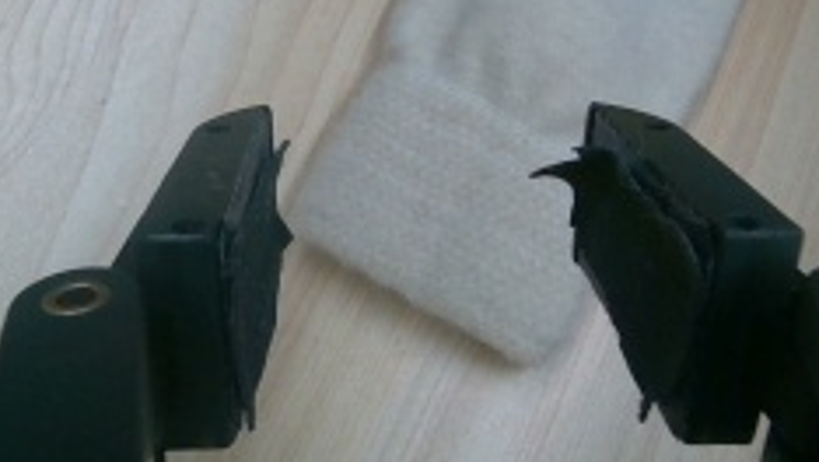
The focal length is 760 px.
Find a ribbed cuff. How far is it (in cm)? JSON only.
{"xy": [421, 204], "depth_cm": 18.5}
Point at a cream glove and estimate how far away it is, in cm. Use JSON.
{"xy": [565, 12], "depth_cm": 20.1}
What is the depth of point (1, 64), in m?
0.198
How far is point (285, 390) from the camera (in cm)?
18.2
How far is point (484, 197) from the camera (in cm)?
18.7
